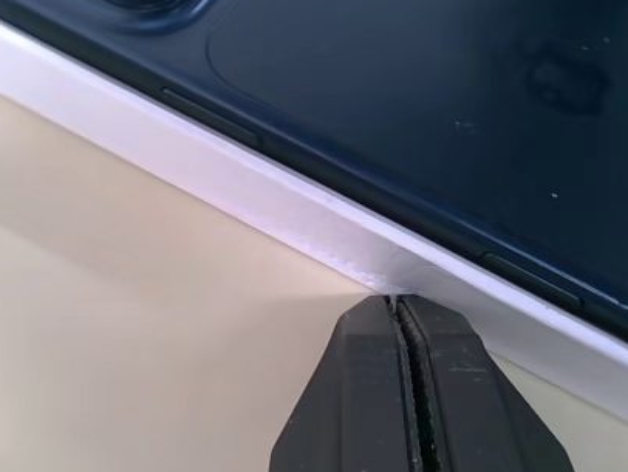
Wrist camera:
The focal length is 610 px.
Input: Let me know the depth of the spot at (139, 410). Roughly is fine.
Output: The camera is 0.09 metres from the spot at (139, 410).
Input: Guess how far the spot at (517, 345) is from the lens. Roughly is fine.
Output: The depth is 0.09 metres.
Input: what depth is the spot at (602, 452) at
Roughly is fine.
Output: Maybe 0.10 metres.
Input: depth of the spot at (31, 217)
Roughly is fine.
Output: 0.10 metres, roughly.
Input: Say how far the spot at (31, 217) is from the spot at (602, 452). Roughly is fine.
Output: Approximately 0.10 metres.
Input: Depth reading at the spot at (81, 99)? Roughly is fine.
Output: Maybe 0.10 metres.
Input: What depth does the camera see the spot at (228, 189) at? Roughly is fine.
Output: The spot at (228, 189) sits about 0.10 metres away.
